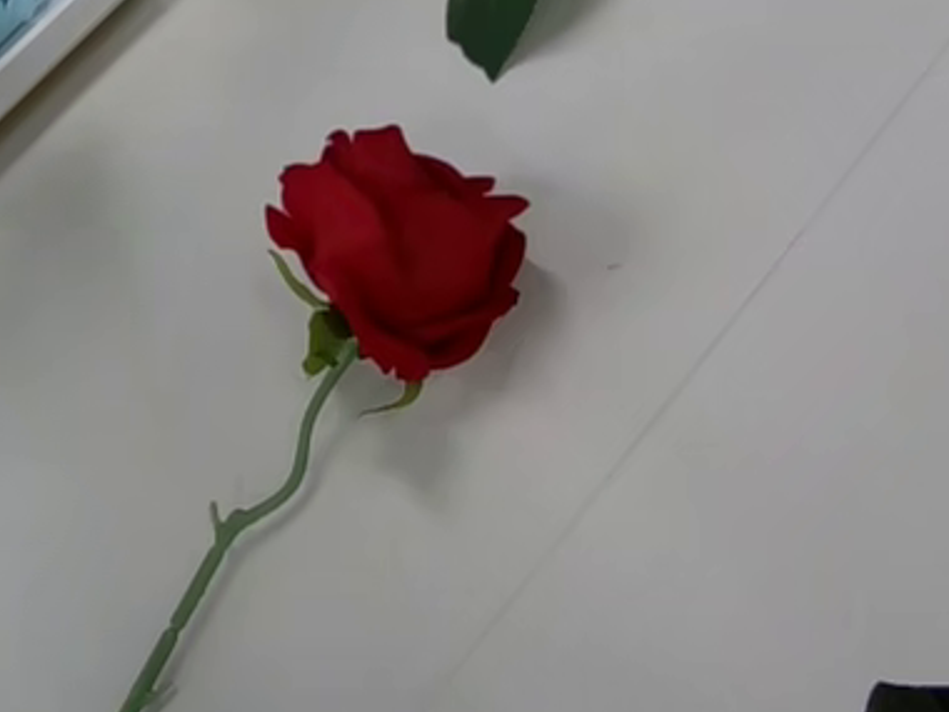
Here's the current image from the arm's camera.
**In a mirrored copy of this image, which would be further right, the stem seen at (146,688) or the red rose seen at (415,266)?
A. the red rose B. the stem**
B

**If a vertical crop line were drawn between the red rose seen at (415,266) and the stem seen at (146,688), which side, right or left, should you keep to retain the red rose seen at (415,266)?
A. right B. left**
A

